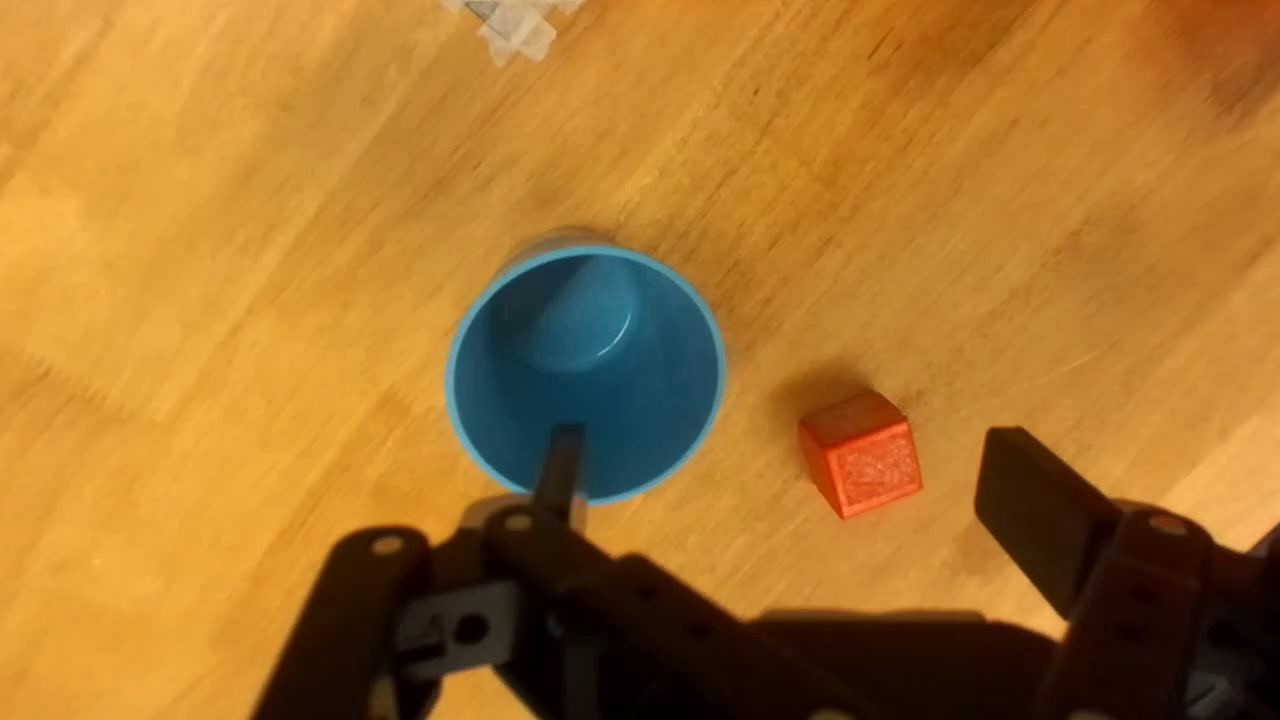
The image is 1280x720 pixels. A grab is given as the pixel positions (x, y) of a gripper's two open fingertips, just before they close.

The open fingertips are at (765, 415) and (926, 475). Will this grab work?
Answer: Yes

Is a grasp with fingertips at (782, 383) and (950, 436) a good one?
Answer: No

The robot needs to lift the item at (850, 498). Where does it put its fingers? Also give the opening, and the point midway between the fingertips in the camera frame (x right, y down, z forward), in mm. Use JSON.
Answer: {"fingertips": [[784, 470], [914, 421]], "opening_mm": 60, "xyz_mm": [89, 35, 316]}

